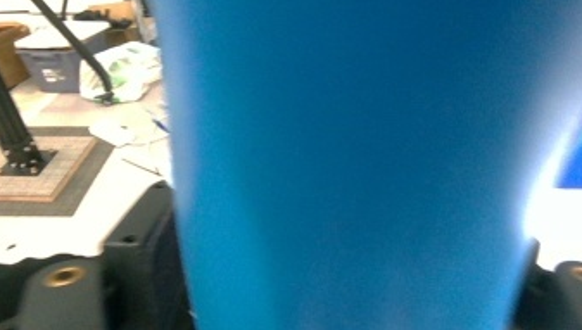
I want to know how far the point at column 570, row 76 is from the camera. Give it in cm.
4.0 centimetres.

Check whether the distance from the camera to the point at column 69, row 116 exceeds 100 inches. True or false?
False.

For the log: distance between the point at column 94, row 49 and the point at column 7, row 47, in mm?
485 millimetres.

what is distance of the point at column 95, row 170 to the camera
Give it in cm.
151.4 centimetres.

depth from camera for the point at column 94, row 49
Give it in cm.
200.4 centimetres.

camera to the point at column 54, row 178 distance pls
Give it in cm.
143.9 centimetres.

